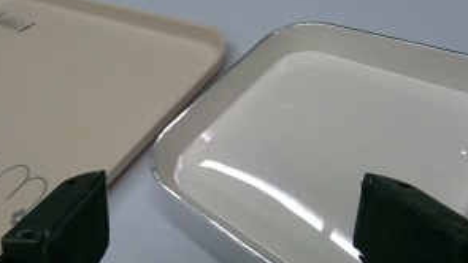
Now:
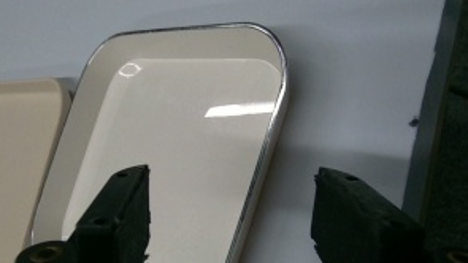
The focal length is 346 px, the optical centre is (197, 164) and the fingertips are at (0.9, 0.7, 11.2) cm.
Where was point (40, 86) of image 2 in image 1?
[187, 31]
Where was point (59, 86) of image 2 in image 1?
[222, 40]
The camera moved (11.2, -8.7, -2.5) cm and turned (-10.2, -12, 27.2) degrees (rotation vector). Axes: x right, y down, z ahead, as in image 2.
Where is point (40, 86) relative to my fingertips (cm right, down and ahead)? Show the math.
Same point in image 1: (187, 31)
Lens distortion: small
Without the rotation = (187, 31) rotated by (10.2, 12, -27.2) degrees = (179, -39)
Disparity in x = 179 - 40 = 139 px
Pixels from centre = 179 - 197 = -18 px
Depth = (focal length * move right - pixels from centre * move ahead) / disparity = (346 * 11.2 - (-18) * (-2.5)) / 139 = (3875.2 - 45) / 139 = 3830.2 / 139 = 27.6 cm
Right of the camera = (x - centre x) * depth / focal length = (40 - 197) * 27.6 / 346 = -12.5 cm
Down from the camera = (y - centre y) * depth / focal length = (86 - 164) * 27.6 / 346 = -6.2 cm
From the fingertips = (right, down, depth) - fingertips = (-12.5, -6.2, 27.6) - (0.9, 0.7, 11.2) = (-13.4, -6.9, 16.4) cm
Is that point where the fingertips would close? no
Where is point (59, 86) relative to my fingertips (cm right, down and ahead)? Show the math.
Same point in image 1: (222, 40)
Lens distortion: small
Without the rotation = (222, 40) rotated by (10.2, 12, -27.2) degrees = (217, -52)
Disparity in x = 217 - 59 = 158 px
Pixels from centre = 217 - 197 = 20 px
Depth = (focal length * move right - pixels from centre * move ahead) / disparity = (346 * 11.2 - 20 * (-2.5)) / 158 = (3875.2 - (-50)) / 158 = 3925.2 / 158 = 24.8 cm
Right of the camera = (x - centre x) * depth / focal length = (59 - 197) * 24.8 / 346 = -9.9 cm
Down from the camera = (y - centre y) * depth / focal length = (86 - 164) * 24.8 / 346 = -5.6 cm
From the fingertips = (right, down, depth) - fingertips = (-9.9, -5.6, 24.8) - (0.9, 0.7, 11.2) = (-10.8, -6.3, 13.6) cm
Is that point where the fingertips would close? no
